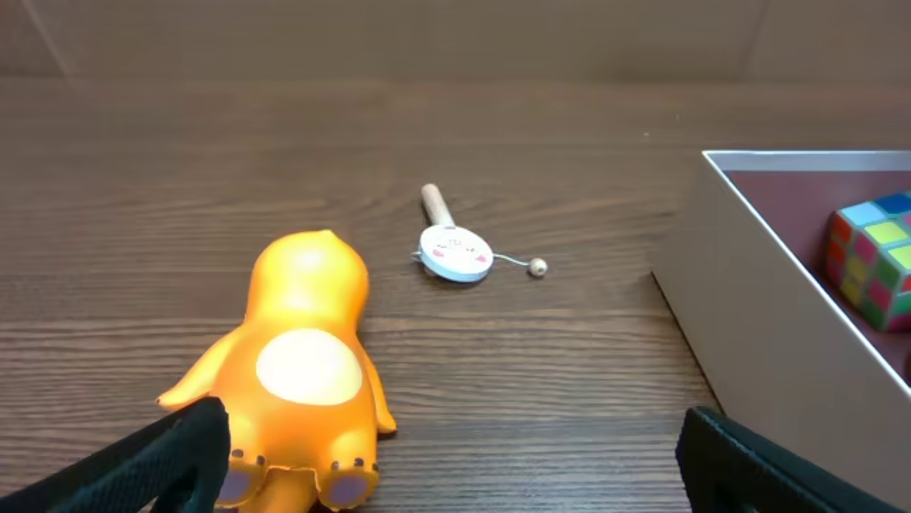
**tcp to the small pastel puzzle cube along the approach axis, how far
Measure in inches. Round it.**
7 in.

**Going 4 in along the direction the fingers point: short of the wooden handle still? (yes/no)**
Yes.

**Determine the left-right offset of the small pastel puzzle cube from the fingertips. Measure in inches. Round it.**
Right: 9 in.

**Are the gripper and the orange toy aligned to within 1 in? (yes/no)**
No.

